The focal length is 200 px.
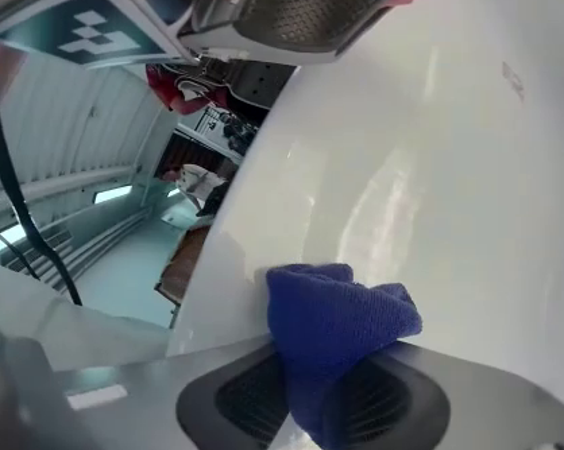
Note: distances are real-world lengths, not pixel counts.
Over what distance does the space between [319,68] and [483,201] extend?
20.3 centimetres

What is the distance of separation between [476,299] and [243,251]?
0.714 ft

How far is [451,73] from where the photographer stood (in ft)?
0.475

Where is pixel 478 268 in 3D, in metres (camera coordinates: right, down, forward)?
(0.189, 0.042, 0.140)

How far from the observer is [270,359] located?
7.7cm

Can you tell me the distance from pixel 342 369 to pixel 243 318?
6.1 centimetres

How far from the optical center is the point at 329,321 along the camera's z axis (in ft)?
0.251

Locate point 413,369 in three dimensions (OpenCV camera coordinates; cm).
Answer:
(4.4, 5.1, 5.1)

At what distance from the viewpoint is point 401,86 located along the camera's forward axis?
142mm

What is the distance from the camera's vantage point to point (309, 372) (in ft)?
0.253

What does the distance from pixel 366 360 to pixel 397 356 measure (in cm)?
1.2

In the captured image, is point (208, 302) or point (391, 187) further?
point (391, 187)

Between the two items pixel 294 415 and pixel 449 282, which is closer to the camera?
pixel 294 415

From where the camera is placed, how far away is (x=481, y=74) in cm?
14.6

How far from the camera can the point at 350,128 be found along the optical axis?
0.451 feet

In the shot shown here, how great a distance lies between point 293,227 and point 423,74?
0.198m

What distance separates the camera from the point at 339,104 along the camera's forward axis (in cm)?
13.6

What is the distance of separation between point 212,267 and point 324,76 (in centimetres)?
15.7

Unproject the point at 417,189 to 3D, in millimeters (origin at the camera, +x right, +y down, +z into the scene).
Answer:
(111, -31, 144)

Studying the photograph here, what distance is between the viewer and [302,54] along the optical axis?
0.233ft

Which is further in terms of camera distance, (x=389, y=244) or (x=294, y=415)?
(x=389, y=244)
